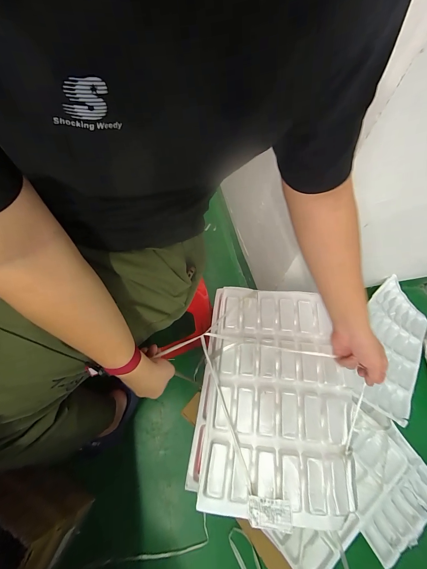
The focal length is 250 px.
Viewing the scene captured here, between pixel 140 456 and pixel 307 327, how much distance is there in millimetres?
679

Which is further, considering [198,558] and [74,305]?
[198,558]

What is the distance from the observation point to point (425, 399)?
3.312ft

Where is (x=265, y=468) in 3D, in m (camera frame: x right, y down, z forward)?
(0.098, 0.348, 0.479)

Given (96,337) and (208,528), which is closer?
(96,337)

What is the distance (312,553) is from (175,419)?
1.747 feet

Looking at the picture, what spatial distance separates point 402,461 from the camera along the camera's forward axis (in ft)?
2.673

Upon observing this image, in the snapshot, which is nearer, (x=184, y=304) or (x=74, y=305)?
(x=74, y=305)

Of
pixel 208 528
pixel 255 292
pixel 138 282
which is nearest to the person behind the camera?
pixel 138 282

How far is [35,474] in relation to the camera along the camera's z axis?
0.593m

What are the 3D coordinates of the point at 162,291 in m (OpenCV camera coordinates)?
(-0.089, 0.013, 0.444)

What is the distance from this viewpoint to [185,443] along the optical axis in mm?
854

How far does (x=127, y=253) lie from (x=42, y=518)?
0.611 metres

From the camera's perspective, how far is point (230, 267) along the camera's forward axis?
1202 millimetres

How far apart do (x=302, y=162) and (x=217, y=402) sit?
0.471 metres

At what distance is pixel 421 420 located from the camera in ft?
3.288

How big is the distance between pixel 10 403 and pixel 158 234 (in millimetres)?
308

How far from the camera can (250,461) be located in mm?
486

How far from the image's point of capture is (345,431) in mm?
525

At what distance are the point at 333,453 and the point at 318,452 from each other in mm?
32

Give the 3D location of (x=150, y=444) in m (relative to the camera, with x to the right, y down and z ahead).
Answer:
(-0.208, 0.526, 0.835)

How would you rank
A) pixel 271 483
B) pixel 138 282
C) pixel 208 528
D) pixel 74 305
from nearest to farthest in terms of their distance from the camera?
1. pixel 74 305
2. pixel 138 282
3. pixel 271 483
4. pixel 208 528

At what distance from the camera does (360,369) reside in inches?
19.79
